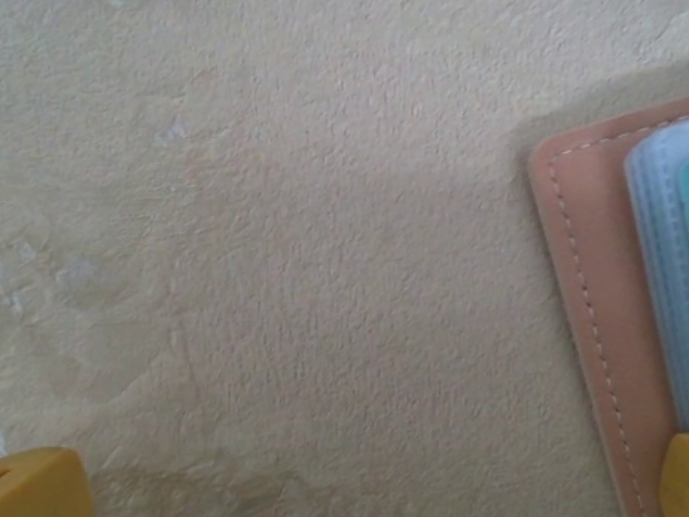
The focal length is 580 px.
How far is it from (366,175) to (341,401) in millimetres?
38

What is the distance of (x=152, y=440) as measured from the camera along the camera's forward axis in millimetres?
101

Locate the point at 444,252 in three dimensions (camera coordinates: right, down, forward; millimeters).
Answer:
(17, -1, 97)

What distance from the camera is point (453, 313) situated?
97 mm

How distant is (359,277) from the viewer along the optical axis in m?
0.098

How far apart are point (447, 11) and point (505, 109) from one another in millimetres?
19

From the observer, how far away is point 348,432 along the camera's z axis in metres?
0.099

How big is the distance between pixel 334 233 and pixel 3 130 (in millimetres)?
60

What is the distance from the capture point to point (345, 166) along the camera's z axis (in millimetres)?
97

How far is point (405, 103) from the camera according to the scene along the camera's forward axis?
0.096 metres

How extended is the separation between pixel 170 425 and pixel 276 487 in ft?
0.069

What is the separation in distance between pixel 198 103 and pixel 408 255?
0.044m

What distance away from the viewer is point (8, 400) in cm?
10.2

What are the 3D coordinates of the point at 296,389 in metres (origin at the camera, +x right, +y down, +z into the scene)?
(-0.008, 0.022, 0.099)

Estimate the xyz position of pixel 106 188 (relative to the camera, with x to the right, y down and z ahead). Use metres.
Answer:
(-0.041, -0.012, 0.100)

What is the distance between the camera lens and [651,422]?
0.312 feet

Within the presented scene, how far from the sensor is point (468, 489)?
3.85 inches

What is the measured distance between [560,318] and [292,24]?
6.6 centimetres
